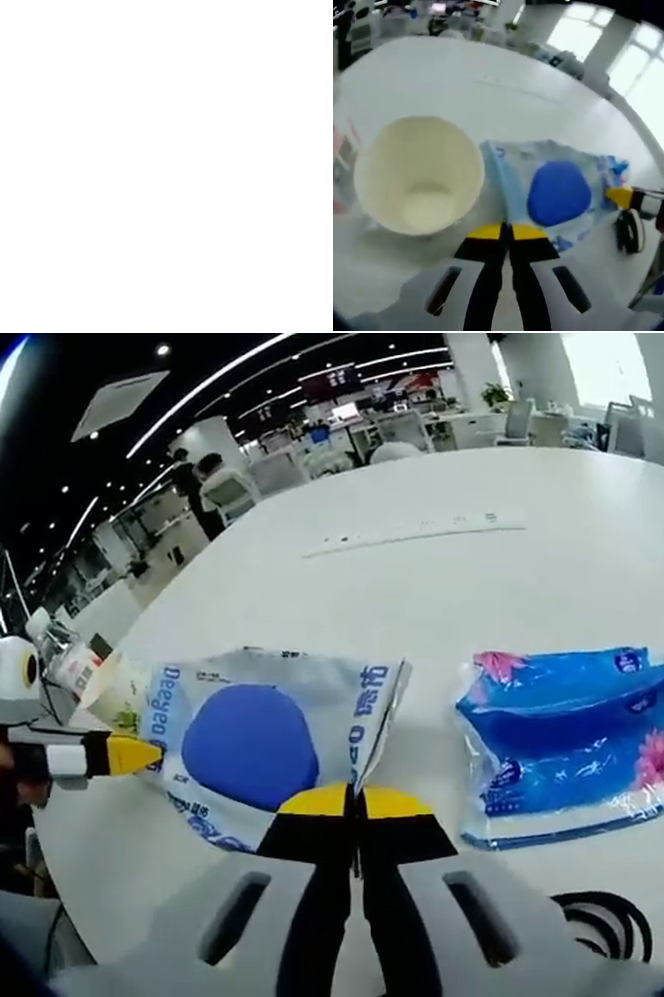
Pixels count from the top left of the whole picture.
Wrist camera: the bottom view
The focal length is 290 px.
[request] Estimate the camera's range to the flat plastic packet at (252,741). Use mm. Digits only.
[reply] 169
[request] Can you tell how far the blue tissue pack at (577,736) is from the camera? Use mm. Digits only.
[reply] 99
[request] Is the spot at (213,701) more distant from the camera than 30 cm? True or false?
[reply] False
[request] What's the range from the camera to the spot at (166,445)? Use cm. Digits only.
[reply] 360.9
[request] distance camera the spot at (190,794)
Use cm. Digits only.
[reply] 18.0
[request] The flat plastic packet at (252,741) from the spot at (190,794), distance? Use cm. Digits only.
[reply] 7.4
